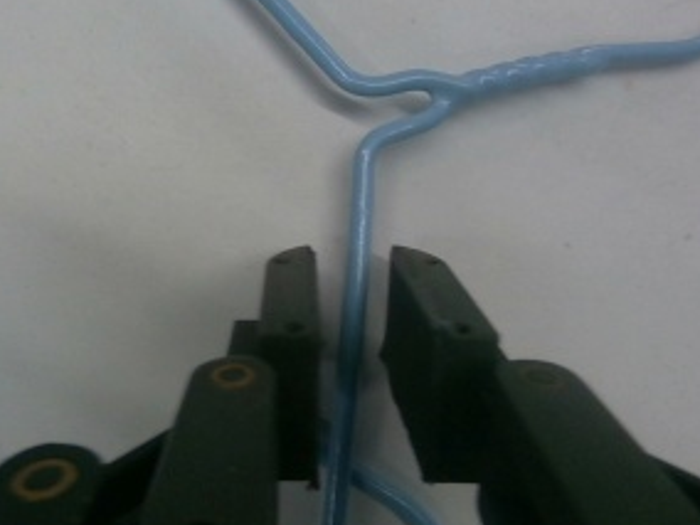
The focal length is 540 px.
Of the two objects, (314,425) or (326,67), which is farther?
(326,67)

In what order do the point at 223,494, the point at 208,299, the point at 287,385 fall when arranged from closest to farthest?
the point at 223,494, the point at 287,385, the point at 208,299

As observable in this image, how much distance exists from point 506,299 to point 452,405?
0.048 meters

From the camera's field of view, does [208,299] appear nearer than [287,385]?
No

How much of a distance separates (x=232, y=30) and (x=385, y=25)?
0.033m

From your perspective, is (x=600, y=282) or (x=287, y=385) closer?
(x=287, y=385)

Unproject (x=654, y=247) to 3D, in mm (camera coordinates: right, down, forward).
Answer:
(64, -3, 119)

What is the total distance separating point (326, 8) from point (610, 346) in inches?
3.67

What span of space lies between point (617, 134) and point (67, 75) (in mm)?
118

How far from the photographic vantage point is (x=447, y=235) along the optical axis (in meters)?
0.114

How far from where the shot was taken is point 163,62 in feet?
0.365

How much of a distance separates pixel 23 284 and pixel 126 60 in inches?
2.05

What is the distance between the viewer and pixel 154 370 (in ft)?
0.347

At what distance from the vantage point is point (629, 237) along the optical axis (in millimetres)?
118

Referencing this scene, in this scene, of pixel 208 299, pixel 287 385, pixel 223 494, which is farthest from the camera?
pixel 208 299

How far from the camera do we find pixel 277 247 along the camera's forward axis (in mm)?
111

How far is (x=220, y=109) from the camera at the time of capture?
0.367 ft

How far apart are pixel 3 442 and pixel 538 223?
0.119 metres

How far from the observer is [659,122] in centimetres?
12.1

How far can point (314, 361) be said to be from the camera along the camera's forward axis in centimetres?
7.2

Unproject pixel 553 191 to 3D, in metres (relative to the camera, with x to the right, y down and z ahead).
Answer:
(0.043, -0.015, 0.118)

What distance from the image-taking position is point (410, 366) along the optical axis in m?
0.079

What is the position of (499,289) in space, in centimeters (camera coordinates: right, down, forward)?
(3.1, 0.6, 11.4)
